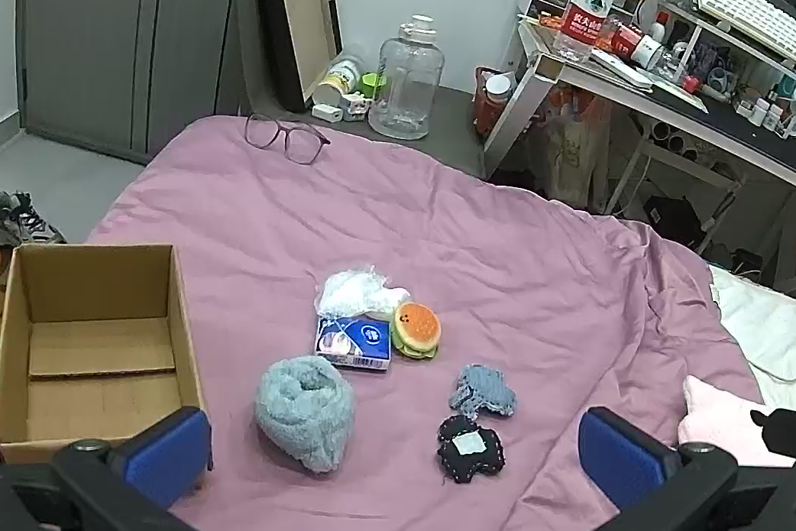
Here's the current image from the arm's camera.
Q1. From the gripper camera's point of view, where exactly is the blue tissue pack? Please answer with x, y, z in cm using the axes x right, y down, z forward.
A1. (-3.7, 6.7, 55.6)

